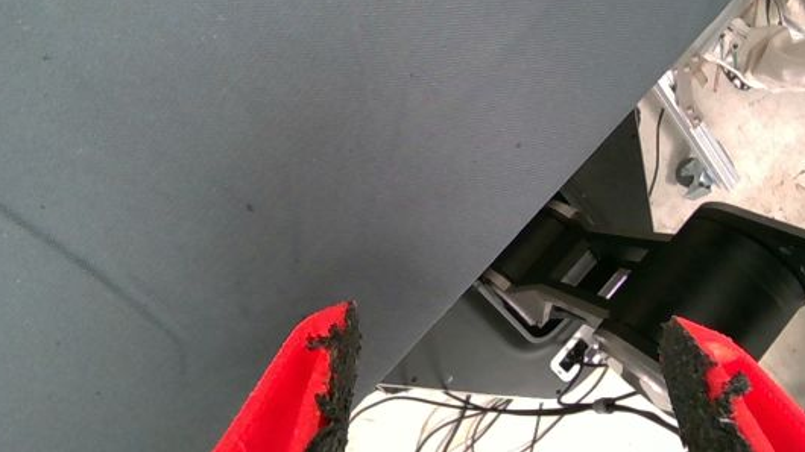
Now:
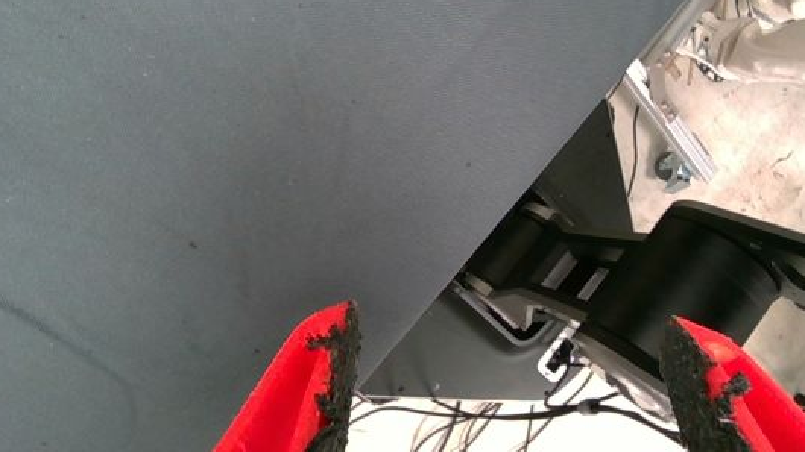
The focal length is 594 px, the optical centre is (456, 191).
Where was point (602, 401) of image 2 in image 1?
[618, 400]
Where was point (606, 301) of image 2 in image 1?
[629, 299]
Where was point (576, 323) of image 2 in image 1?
[597, 320]
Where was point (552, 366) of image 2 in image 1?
[565, 365]
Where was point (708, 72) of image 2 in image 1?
[735, 79]
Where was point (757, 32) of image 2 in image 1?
[787, 41]
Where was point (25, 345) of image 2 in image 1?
[86, 295]
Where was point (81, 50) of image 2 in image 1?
[155, 9]
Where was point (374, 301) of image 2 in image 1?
[419, 274]
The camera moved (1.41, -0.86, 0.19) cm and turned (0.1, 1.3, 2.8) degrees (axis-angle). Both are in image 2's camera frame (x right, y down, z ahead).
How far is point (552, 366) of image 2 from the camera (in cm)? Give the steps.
In image 1: (565, 365)
Lens distortion: small
Without the rotation = (565, 365) rotated by (-0.1, -1.3, -2.8) degrees = (560, 360)
Disparity in x = 560 - 552 = 8 px, too small to triangulate
Estimated depth: about 101.5 cm
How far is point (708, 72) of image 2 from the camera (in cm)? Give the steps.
In image 1: (735, 79)
Lens distortion: small
Without the rotation = (735, 79) rotated by (-0.1, -1.3, -2.8) degrees = (713, 68)
Disparity in x = 713 - 708 = 5 px, too small to triangulate
Estimated depth: about 154.7 cm
